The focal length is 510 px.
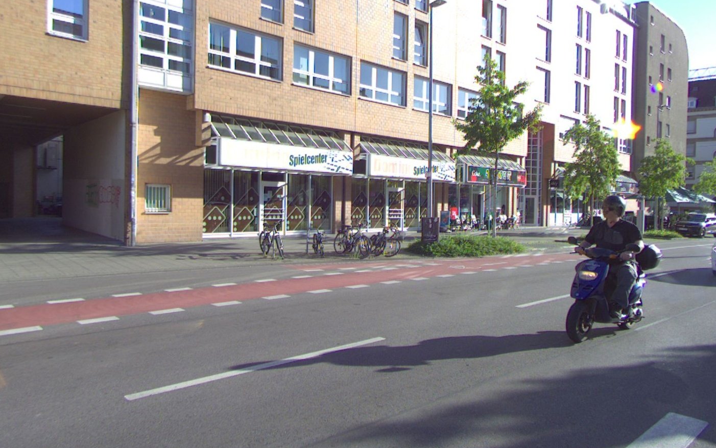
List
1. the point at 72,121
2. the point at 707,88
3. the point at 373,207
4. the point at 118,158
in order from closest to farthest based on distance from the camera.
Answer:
the point at 118,158 < the point at 72,121 < the point at 373,207 < the point at 707,88

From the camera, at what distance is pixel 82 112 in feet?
57.6

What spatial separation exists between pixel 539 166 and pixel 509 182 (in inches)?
261

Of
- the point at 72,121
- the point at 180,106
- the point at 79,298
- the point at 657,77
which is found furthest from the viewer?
the point at 657,77

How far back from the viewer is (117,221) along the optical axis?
16695 millimetres

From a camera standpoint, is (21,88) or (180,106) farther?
(180,106)

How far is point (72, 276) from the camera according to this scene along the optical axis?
35.2ft

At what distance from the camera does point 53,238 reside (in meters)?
16.0

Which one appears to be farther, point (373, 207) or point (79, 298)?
point (373, 207)

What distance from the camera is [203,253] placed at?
50.1ft

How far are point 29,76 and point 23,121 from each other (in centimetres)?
692

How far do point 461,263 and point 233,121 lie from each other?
1051cm

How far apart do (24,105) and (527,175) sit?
91.5 ft

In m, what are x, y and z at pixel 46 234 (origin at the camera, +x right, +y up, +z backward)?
(-11.05, -0.35, -17.23)

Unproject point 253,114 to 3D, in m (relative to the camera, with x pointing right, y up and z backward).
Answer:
(-4.09, 4.10, -19.34)

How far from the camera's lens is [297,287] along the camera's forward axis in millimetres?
9639

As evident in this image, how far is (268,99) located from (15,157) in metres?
17.6

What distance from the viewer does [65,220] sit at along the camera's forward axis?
21.7 metres

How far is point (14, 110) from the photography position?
673 inches

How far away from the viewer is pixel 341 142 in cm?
2298

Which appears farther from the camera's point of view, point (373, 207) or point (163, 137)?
point (373, 207)

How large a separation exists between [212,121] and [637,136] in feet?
141

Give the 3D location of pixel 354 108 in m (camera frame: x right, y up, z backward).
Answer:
(-0.19, 5.12, -23.10)
